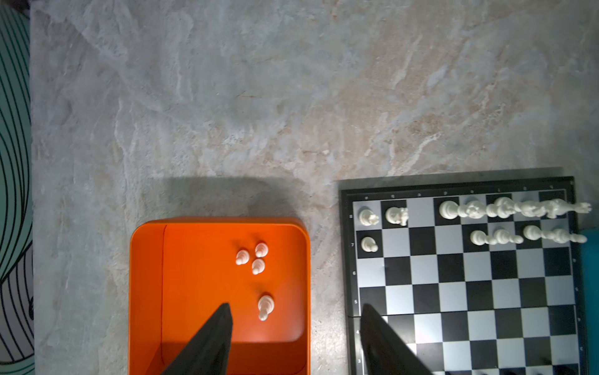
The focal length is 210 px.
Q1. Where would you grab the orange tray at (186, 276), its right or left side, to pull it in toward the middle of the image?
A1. right

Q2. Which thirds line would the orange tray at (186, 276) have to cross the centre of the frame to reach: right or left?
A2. right

